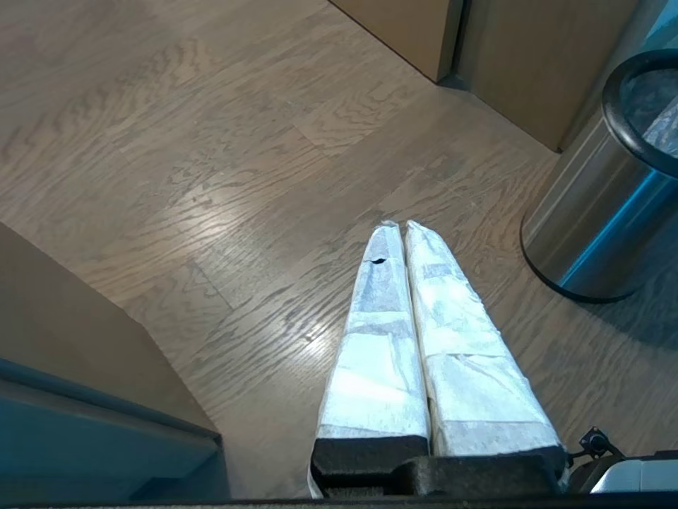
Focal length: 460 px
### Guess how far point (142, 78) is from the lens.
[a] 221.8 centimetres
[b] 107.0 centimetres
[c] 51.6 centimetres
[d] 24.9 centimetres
b

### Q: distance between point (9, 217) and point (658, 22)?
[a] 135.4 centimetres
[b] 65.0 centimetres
a

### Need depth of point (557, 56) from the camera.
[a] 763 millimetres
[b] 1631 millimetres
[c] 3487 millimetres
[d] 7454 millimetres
a

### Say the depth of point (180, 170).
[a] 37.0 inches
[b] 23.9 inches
a

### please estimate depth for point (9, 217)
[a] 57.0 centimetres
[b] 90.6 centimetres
b

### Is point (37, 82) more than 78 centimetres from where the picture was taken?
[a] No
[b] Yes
b

